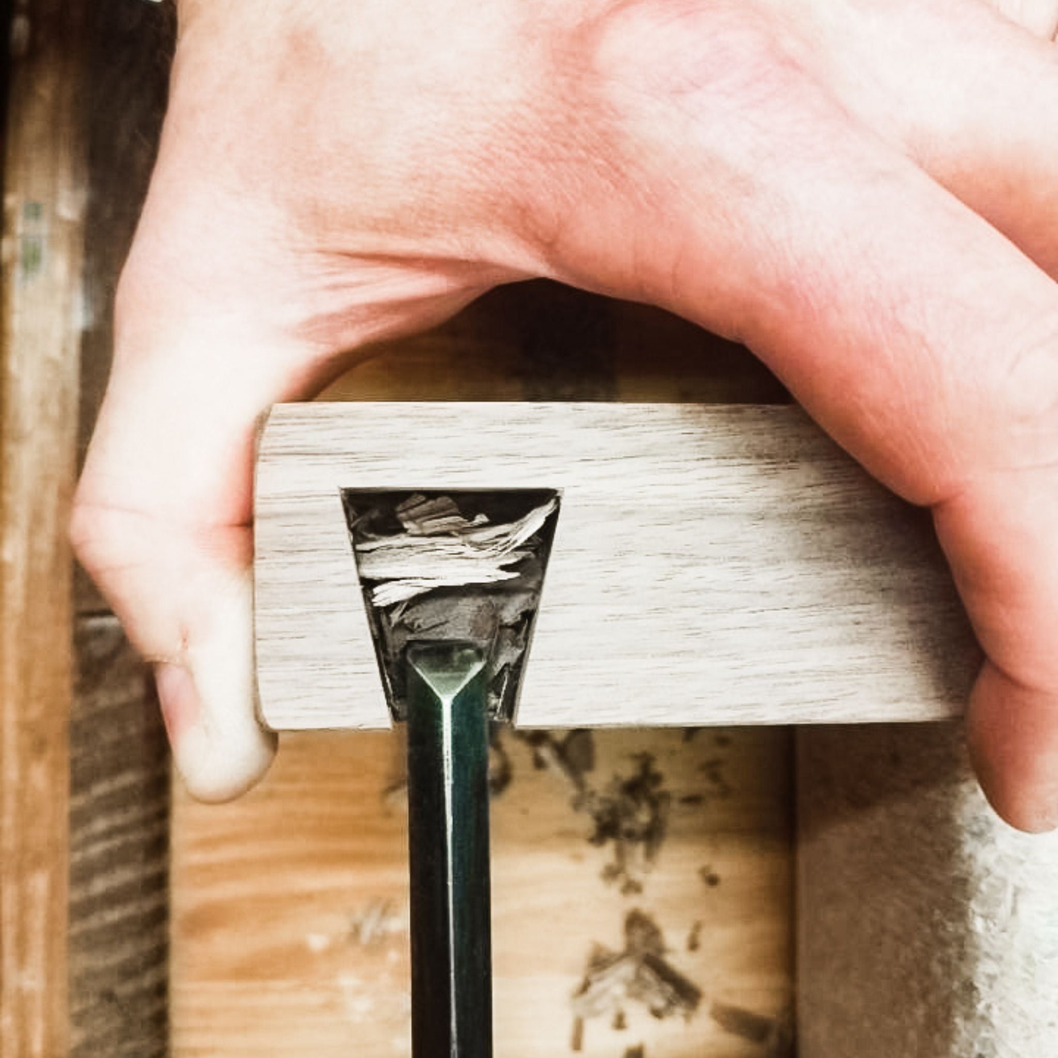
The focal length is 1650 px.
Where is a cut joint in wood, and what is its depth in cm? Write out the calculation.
Location: (625, 572)
Opposite edges: (255, 525), (959, 604)
Size in pixels = √((959 - 255)² + (604 - 525)²) = 708 px
Physical size ≈ 8.0 cm
Depth = focal length · physical size / size in pixels = 1650 · 8.0 / 708 = 18.6 cm
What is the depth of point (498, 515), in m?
0.187
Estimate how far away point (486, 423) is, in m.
0.181
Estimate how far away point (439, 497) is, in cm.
18.5
